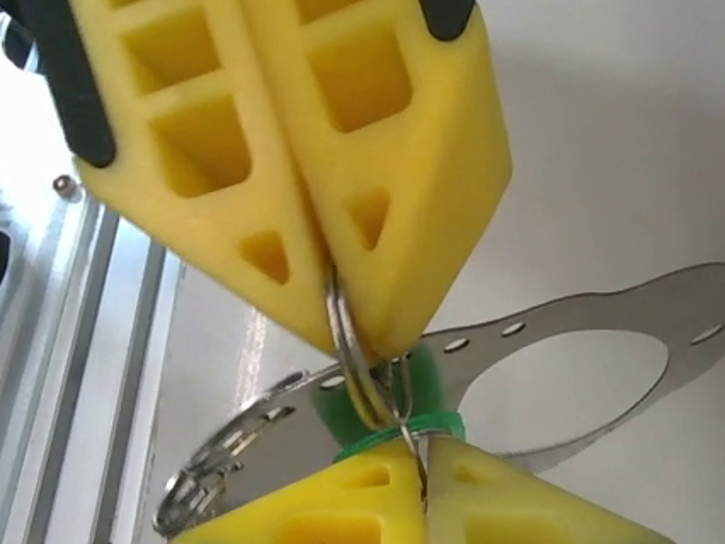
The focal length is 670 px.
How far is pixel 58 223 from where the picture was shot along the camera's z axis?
1.190 feet

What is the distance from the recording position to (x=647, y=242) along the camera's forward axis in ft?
0.978

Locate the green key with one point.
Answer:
[417, 381]

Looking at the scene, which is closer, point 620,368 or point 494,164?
point 494,164

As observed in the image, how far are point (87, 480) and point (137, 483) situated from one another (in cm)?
2.3

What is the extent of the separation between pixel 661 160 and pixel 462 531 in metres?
0.292

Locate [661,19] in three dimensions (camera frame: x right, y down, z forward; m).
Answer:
(0.165, -0.140, 0.351)

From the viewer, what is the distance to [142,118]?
7.8cm

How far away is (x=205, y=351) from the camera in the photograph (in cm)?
31.6

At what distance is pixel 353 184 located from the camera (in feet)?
0.241

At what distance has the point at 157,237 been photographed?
79 millimetres

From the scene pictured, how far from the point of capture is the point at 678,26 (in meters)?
0.347

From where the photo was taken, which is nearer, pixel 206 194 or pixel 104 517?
pixel 206 194

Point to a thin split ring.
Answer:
[349, 354]

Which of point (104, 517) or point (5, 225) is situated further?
point (5, 225)

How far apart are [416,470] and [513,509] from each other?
0.047 ft

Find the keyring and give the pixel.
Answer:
(693, 313)

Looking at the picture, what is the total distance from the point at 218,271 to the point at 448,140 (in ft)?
0.098

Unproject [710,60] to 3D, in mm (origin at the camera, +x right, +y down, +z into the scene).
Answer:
(184, -112, 334)

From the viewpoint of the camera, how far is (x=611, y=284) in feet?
0.961
